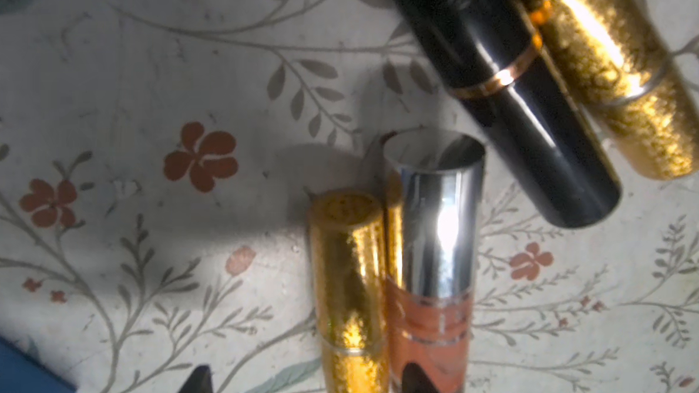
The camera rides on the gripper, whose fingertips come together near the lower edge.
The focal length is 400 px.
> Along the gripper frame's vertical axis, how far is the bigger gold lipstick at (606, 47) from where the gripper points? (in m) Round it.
Up 0.07 m.
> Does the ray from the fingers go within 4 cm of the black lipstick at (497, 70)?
No.
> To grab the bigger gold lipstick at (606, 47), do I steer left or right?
Right.
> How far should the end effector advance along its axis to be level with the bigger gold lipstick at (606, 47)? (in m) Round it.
0.02 m.
